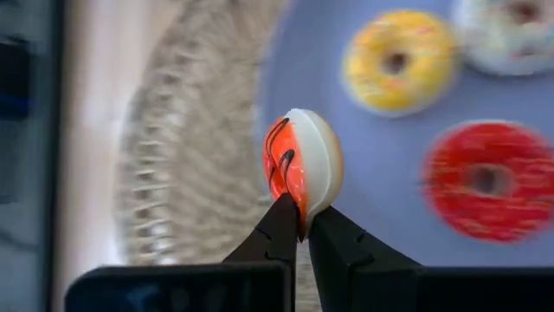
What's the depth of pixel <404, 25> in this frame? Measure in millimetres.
Depth: 124 millimetres.
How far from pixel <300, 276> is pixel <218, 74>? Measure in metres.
About 0.151 metres, straight-line.
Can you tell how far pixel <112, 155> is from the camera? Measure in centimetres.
About 27.3 centimetres from the camera.
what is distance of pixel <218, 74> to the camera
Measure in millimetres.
Its depth is about 207 millimetres.
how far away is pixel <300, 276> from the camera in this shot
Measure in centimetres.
I'd say 17.3 centimetres.
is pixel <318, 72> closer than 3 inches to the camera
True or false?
False.
